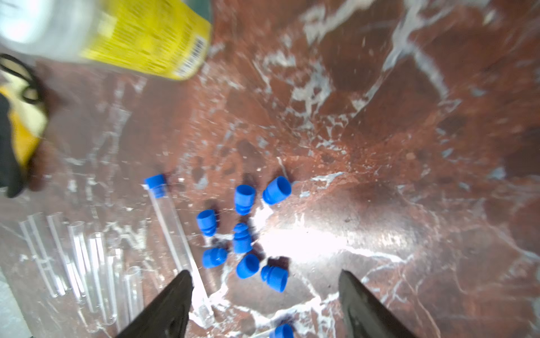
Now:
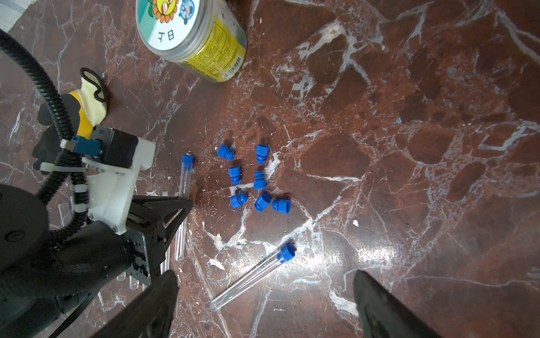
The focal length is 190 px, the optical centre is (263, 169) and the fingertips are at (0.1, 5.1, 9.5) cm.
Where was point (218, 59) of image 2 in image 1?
[153, 48]
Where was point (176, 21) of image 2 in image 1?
out of view
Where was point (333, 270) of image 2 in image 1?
out of view
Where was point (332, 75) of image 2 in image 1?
[367, 75]
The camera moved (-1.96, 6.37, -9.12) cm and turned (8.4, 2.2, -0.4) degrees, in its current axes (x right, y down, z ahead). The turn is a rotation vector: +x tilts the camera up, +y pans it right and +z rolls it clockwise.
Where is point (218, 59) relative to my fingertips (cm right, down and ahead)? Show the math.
In image 1: (153, 48)
Lens distortion: small
With the camera's turn undone = (153, 48) rotated by (-8.4, -2.2, 0.4) degrees = (153, 81)
Shift in x = 153 - 218 = -65 px
Pixels from centre = 153 - 263 = -110 px
Depth = (focal length * move right - pixels from centre * move ahead) / shift = (190 * (-1.96) - (-110) * (-9.12)) / (-65) = (-372.4 - 1003.2) / (-65) = -1375.6 / (-65) = 21.2 cm
Right of the camera ≈ -5.0 cm
Down from the camera ≈ -11.5 cm
Offset = (right, down, depth) - fingertips = (-5.0, -11.5, 21.2) - (0.1, 5.1, 9.5) = (-5.1, -16.6, 11.7) cm
If I closed now, would that point be between the fingertips? no
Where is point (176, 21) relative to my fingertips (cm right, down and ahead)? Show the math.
In image 1: out of view, so can't triangulate
Depth by eye ≈ 17.2 cm
Right of the camera ≈ -7.9 cm
Down from the camera ≈ -12.6 cm
Offset = (right, down, depth) - fingertips = (-7.9, -12.6, 17.2) - (0.1, 5.1, 9.5) = (-8.0, -17.7, 7.7) cm
If I closed now, would that point be between the fingertips? no
